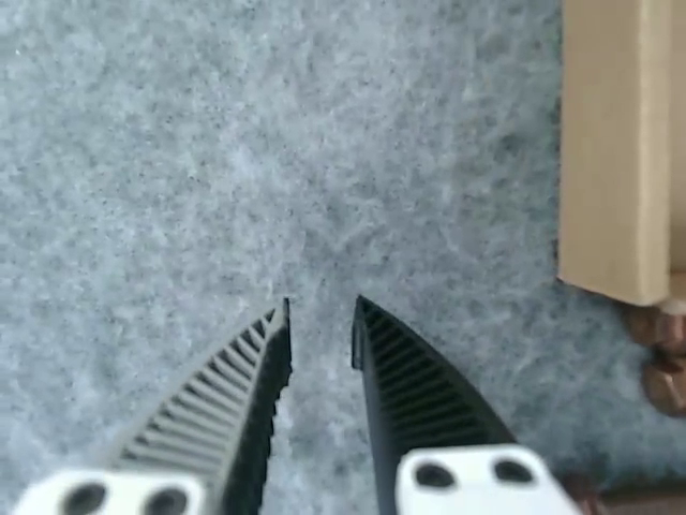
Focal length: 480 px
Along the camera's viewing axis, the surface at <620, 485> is 0.146 meters out.
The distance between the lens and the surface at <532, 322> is 0.141 meters.
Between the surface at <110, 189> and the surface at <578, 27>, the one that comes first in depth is the surface at <578, 27>.
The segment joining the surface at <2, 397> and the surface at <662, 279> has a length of 0.182 meters.
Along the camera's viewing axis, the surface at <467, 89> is 0.134 meters out.
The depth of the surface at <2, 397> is 0.152 meters.
